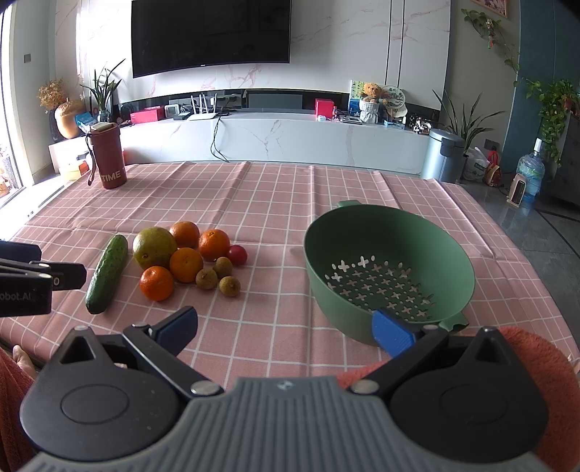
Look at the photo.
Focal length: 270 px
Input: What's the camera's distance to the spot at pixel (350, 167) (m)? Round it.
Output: 1.84 m
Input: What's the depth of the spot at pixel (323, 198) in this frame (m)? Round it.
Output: 0.54 m
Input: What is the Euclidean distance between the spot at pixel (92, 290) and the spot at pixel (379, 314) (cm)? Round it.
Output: 33 cm
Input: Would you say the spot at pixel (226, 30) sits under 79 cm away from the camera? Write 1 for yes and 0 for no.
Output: 0
